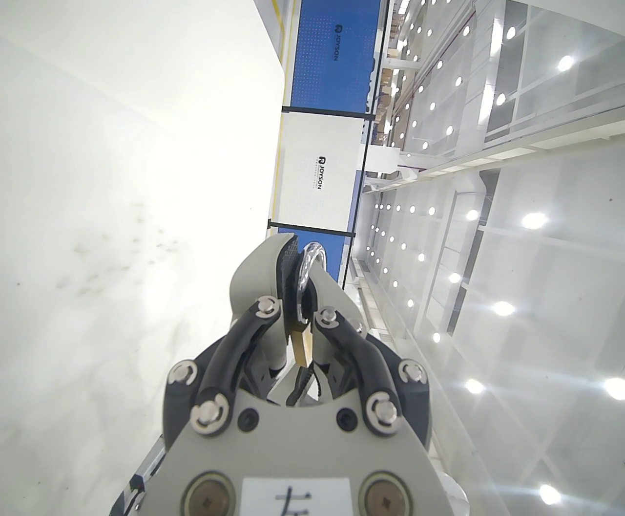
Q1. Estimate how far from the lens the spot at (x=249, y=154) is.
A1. 0.412 metres.

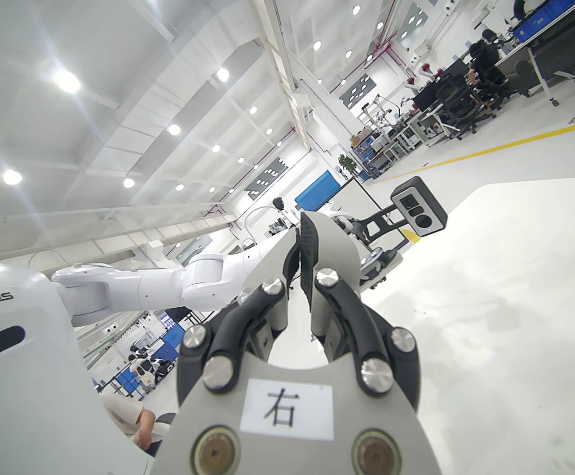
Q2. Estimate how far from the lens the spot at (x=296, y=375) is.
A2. 0.063 metres.

